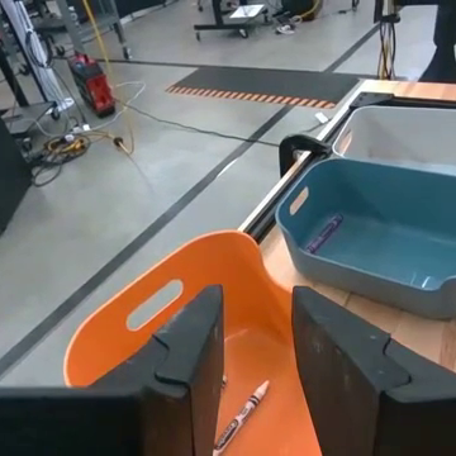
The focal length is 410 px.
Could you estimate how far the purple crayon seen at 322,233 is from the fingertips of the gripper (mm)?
408 mm

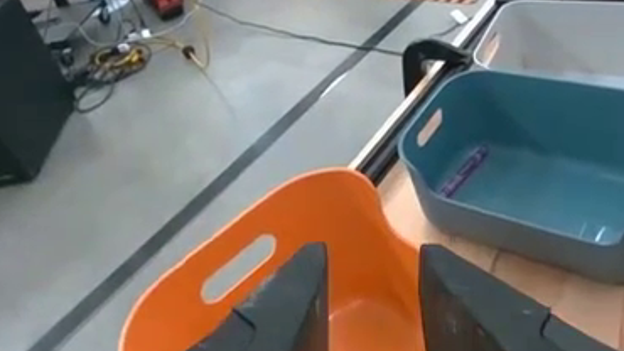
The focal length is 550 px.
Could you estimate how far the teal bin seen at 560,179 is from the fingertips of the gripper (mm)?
415 mm

